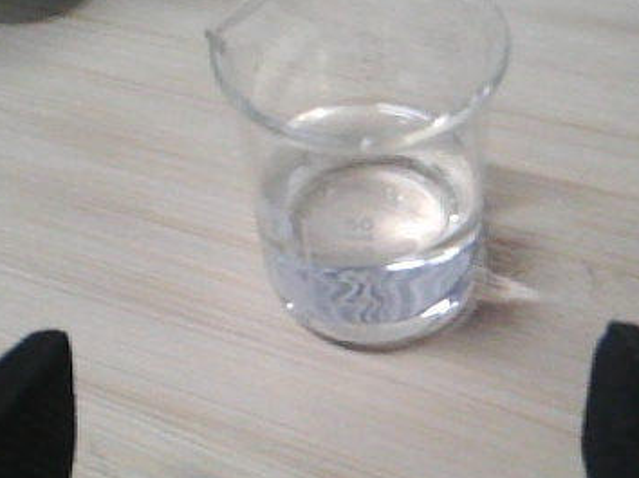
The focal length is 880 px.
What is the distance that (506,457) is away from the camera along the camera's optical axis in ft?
0.529

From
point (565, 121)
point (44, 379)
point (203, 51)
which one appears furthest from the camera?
point (203, 51)

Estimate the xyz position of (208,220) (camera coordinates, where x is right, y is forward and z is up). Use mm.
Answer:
(-25, 201, 4)

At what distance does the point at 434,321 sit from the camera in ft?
0.580

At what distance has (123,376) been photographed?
0.178 metres

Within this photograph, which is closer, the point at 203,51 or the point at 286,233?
the point at 286,233

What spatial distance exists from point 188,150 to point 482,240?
0.245 feet

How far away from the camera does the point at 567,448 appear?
16.1cm

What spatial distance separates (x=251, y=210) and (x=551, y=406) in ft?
0.255

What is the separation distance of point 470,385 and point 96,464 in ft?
0.230

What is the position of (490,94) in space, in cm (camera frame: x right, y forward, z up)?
(2.7, 13.6, 2.3)

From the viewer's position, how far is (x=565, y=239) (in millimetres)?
189

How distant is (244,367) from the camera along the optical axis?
0.177 meters

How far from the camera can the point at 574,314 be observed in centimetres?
17.8

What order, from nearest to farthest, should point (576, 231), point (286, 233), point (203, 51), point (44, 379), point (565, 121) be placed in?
1. point (44, 379)
2. point (286, 233)
3. point (576, 231)
4. point (565, 121)
5. point (203, 51)

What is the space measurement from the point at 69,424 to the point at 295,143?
0.173 feet

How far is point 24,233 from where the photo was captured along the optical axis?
203 millimetres

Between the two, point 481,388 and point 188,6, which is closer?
point 481,388

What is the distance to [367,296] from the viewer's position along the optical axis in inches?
6.48

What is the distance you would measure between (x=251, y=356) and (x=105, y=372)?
0.029 m

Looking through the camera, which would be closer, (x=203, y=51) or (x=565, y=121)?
(x=565, y=121)

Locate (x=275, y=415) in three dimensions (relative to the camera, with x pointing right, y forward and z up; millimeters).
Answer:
(-8, 170, -33)

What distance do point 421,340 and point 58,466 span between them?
8.5cm
